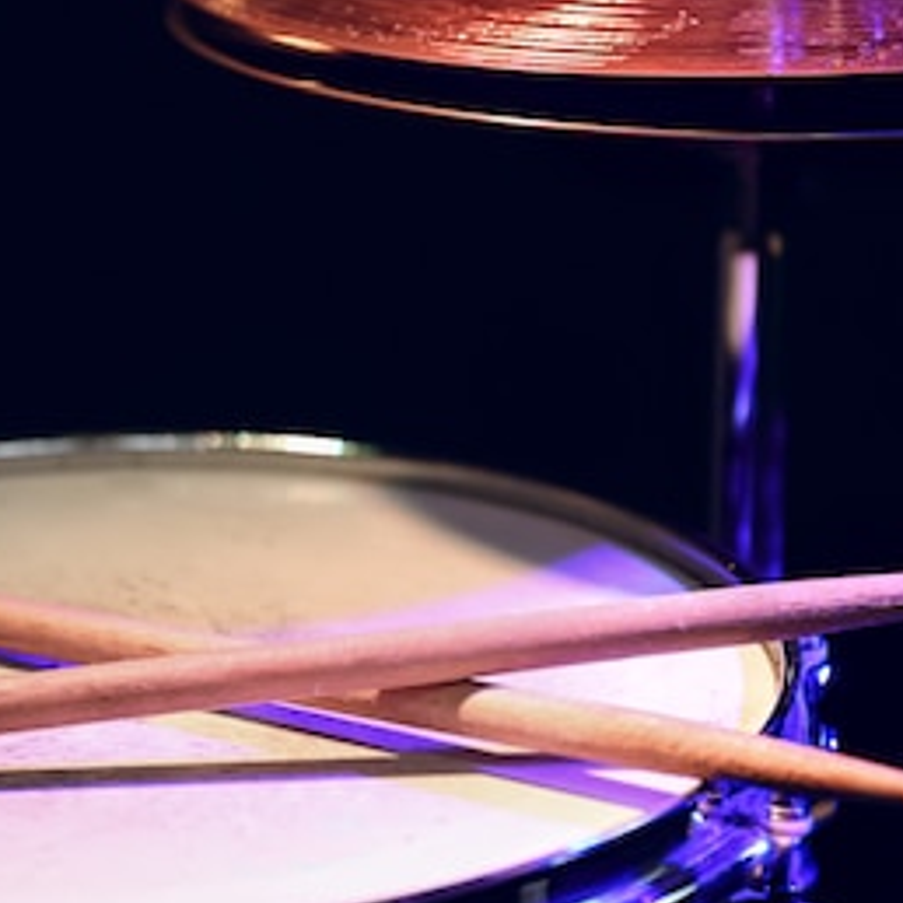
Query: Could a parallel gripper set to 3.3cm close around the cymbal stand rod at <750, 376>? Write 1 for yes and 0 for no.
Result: 1
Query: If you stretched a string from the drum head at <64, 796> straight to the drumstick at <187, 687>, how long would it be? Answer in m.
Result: It's about 0.040m.
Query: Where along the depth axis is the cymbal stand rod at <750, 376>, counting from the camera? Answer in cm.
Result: Roughly 122.2cm.
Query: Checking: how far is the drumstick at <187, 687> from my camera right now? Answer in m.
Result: 0.952m or so.
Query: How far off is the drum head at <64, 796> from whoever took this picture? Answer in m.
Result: Roughly 0.958m from the viewpoint.
